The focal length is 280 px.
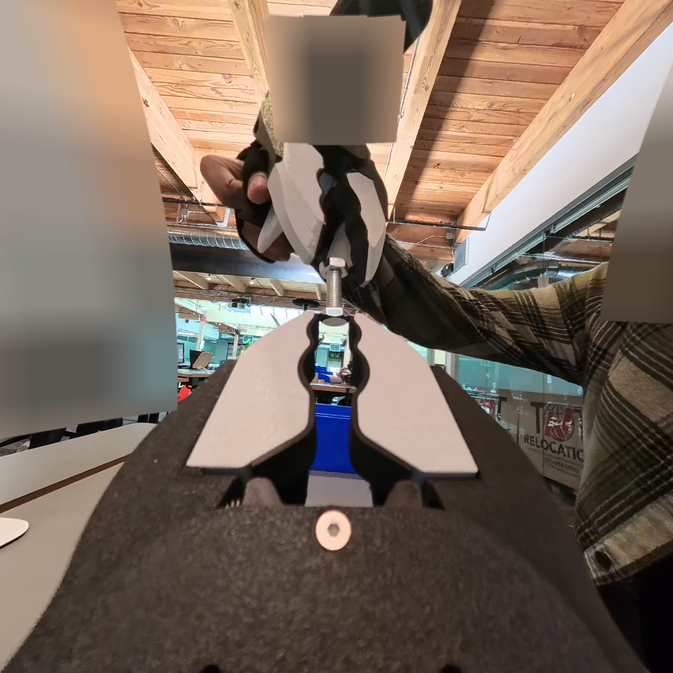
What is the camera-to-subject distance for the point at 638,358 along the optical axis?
10.44 inches

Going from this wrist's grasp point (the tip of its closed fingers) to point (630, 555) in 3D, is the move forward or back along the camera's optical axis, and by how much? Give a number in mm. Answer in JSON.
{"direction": "forward", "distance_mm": 92}

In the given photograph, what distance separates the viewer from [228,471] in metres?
0.062

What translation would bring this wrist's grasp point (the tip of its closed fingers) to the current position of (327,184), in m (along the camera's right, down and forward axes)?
(-0.005, -0.100, 0.060)

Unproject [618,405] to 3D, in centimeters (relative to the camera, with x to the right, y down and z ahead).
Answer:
(27.1, 6.6, 27.1)

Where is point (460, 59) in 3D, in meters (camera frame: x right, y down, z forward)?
(0.935, -2.097, 2.137)

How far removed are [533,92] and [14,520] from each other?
11.677ft

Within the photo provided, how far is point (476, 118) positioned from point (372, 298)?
322.5 cm

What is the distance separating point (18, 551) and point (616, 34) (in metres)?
3.323

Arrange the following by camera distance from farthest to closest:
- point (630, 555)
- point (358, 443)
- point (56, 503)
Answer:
point (56, 503) → point (630, 555) → point (358, 443)

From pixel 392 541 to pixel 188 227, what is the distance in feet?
15.587

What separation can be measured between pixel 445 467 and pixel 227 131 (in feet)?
12.691

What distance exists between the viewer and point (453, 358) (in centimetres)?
419.6

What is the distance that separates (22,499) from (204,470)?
47.0 cm

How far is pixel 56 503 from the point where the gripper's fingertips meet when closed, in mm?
437

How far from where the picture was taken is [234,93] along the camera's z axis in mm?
2585

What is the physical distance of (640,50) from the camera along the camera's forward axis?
1724 millimetres

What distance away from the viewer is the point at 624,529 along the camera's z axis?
0.244 metres

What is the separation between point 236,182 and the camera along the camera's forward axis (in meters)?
0.202

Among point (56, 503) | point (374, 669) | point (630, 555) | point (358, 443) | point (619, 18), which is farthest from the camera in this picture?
point (619, 18)

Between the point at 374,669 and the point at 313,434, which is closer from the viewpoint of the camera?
the point at 374,669

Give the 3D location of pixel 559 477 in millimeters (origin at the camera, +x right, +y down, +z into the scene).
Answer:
(1914, 1207, 2422)

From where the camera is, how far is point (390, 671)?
0.036 m

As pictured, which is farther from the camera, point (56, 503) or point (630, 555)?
point (56, 503)

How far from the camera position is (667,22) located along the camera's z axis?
1.598 m

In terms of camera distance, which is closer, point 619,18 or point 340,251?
point 340,251

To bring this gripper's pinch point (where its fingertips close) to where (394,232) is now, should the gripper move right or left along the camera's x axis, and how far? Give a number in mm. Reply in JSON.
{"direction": "right", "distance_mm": 870}
